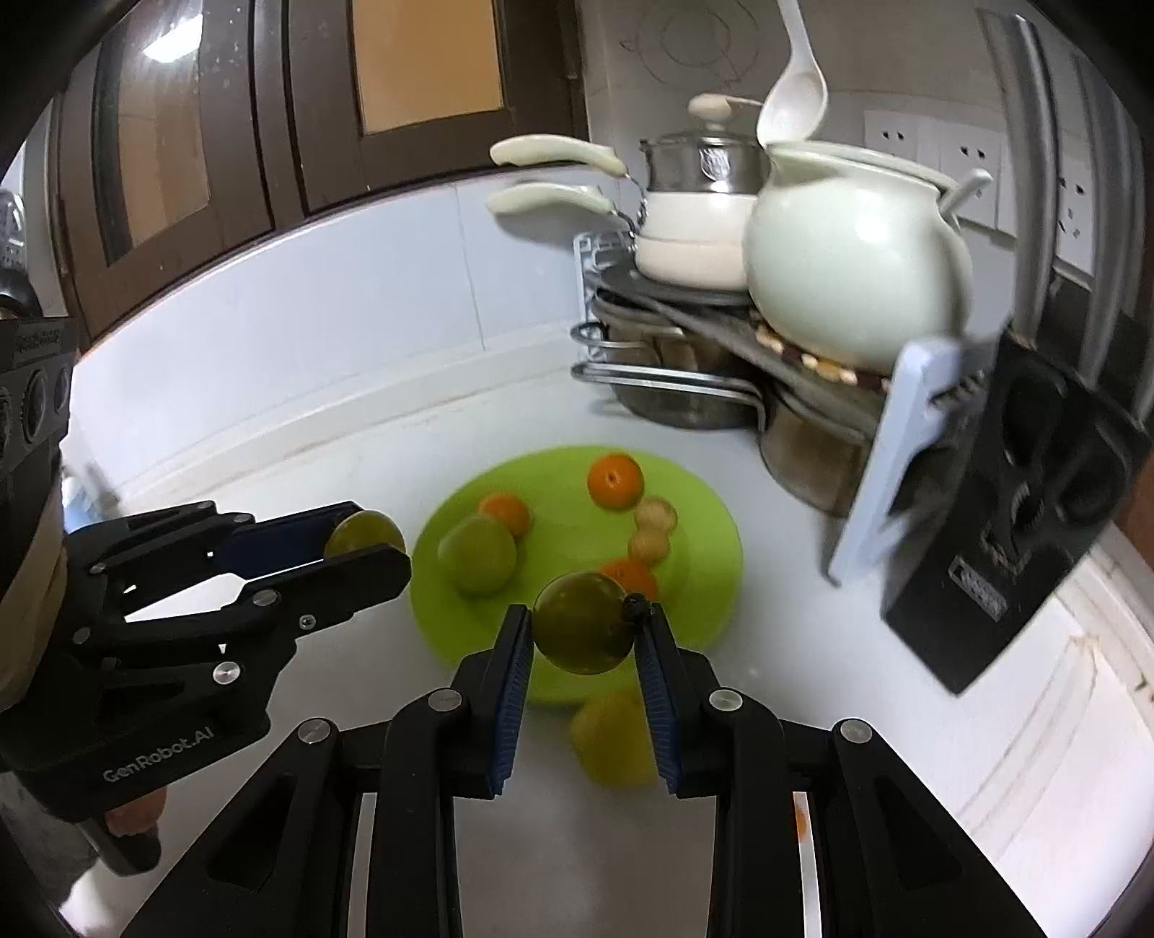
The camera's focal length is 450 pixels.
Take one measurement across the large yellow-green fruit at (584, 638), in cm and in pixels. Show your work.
Real size: about 2.8 cm
Endpoints: (570, 573), (592, 674)
Size in pixels = sqrt((592 - 570)^2 + (674 - 573)^2) = 103 px
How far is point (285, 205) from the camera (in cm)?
34.8
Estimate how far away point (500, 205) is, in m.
0.38
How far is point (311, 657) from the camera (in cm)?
25.2
